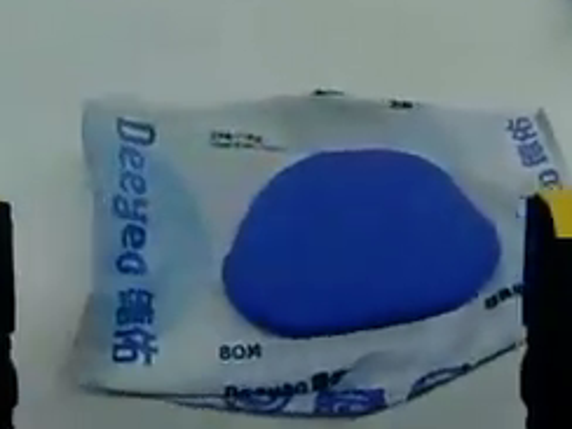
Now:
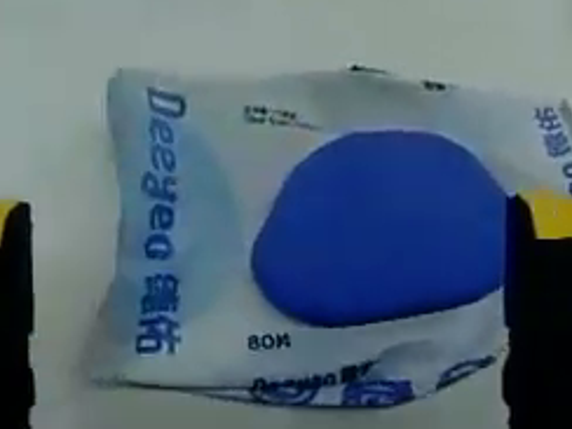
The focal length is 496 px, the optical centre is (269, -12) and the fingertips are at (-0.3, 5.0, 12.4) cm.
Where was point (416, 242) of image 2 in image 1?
[383, 255]
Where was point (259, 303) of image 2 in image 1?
[229, 315]
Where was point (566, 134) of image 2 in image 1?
[541, 143]
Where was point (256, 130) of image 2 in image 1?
[222, 153]
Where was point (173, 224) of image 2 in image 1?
[144, 243]
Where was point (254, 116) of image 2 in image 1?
[219, 140]
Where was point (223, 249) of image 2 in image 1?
[194, 266]
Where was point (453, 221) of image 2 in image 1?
[423, 234]
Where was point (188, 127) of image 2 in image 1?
[157, 154]
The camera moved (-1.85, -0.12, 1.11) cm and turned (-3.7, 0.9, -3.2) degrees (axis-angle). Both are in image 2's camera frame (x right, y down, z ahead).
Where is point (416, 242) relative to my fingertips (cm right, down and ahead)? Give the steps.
Same point in image 1: (383, 255)
Lens distortion: too large to triangulate
Depth ~ 15.6 cm
Right of the camera ~ 5.3 cm
Down from the camera ~ 9.1 cm
Offset = (right, down, depth) - fingertips = (5.3, 9.1, 15.6) - (-0.3, 5.0, 12.4) = (5.6, 4.1, 3.2) cm
Between the fingers? no
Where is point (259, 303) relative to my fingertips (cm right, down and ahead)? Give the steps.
Same point in image 1: (229, 315)
Lens distortion: too large to triangulate
Depth ~ 13.6 cm
Right of the camera ~ -0.3 cm
Down from the camera ~ 10.1 cm
Offset = (right, down, depth) - fingertips = (-0.3, 10.1, 13.6) - (-0.3, 5.0, 12.4) = (0.0, 5.1, 1.2) cm
Between the fingers? no
